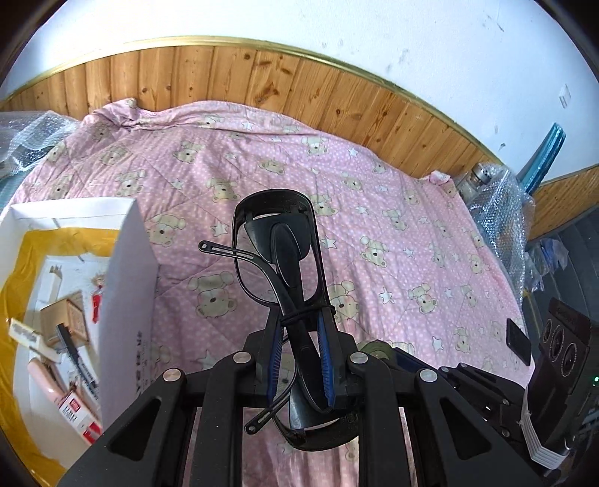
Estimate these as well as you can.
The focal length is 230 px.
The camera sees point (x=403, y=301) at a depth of 34.7 centimeters.
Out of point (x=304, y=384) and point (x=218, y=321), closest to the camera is point (x=304, y=384).
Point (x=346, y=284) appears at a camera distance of 33.1 centimeters.
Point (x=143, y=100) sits 36.4 centimeters from the camera.
